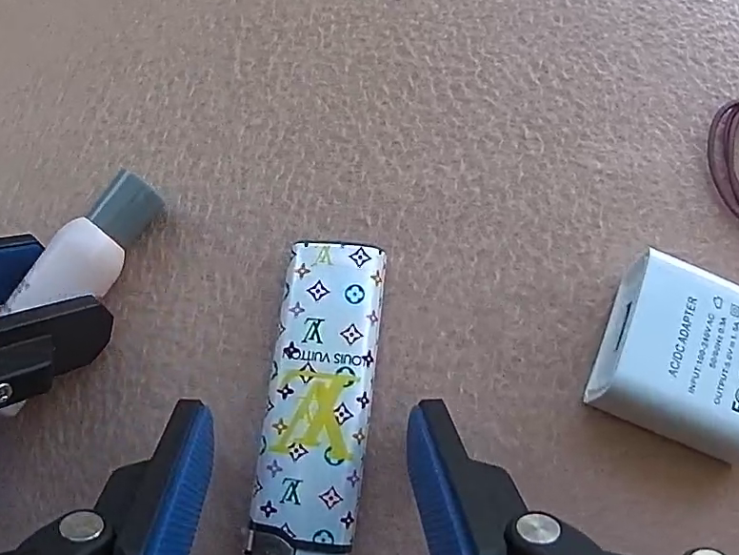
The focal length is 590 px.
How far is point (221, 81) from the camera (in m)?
0.170
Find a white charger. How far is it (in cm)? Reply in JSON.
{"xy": [701, 357], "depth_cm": 10.0}
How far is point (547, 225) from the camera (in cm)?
13.8
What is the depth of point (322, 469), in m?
0.118
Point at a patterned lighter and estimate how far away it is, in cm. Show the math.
Position in the image: (320, 414)
Endpoints: (264, 417), (368, 431)
Apparent size = √((368 - 264)² + (431 - 417)²) = 105 px
True size ≈ 2.2 cm
Distance = focal length × true size / apparent size = 590 × 2.2 / 105 = 12.4 cm
